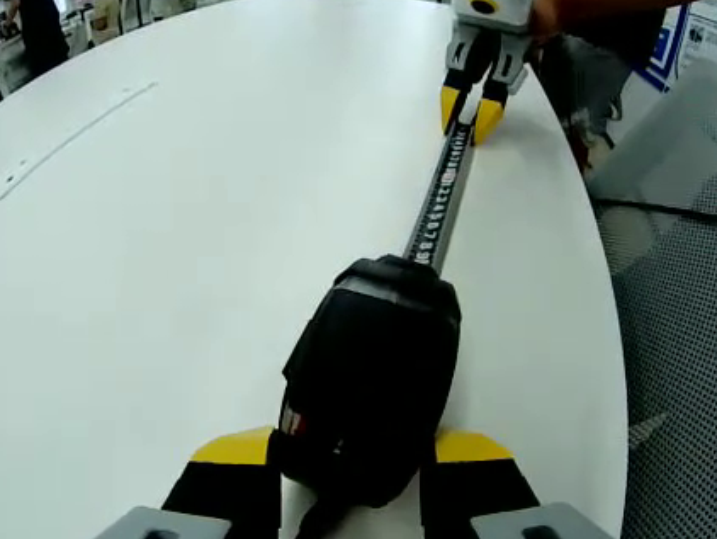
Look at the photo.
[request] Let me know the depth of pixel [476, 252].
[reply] about 23.2 cm
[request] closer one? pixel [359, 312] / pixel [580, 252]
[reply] pixel [359, 312]
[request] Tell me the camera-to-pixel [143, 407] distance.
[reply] about 14.7 cm
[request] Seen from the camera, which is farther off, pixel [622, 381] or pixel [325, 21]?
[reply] pixel [325, 21]
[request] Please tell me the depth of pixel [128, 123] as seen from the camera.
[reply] about 33.7 cm
